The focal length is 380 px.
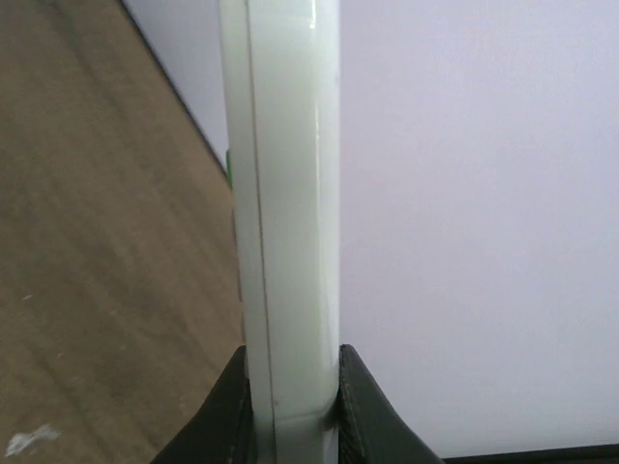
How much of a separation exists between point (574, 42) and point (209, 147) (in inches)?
14.88

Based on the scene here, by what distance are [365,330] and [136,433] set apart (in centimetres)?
35.2

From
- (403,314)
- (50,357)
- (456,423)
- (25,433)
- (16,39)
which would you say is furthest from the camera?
(456,423)

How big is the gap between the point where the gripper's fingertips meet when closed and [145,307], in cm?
21.0

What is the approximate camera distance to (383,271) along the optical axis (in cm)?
48.0

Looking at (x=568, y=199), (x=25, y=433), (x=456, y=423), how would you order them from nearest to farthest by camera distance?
(x=25, y=433) → (x=568, y=199) → (x=456, y=423)

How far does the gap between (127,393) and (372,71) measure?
349 millimetres

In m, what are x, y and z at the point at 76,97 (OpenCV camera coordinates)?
(-0.172, -0.100, 0.278)

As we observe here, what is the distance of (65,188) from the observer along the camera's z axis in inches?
9.66

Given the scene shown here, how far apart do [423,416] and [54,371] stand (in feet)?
1.764

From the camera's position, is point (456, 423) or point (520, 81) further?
point (456, 423)

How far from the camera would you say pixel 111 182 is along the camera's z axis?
280 millimetres

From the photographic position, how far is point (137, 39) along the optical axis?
14.49 inches

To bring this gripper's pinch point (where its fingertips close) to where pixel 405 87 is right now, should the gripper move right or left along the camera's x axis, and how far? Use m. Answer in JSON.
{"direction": "right", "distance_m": 0.097}

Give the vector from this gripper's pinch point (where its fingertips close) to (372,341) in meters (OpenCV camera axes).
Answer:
(0.091, 0.122, 0.440)

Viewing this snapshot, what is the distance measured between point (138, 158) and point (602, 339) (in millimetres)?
557

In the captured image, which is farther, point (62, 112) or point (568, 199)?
point (568, 199)

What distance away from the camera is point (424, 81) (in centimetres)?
37.2

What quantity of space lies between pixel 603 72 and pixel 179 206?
400 mm

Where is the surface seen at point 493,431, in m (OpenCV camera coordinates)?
(0.282, 0.302, 0.565)

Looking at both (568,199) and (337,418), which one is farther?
(568,199)

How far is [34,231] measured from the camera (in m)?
0.218

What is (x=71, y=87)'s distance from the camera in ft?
0.906

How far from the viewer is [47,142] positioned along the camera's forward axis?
245 millimetres

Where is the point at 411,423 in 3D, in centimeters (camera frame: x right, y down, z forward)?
(16.5, 30.6, 59.6)

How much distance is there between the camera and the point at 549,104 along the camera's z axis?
0.358 meters

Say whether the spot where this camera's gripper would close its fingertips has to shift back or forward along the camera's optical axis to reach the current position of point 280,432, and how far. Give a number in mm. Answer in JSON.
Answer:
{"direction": "back", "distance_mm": 30}
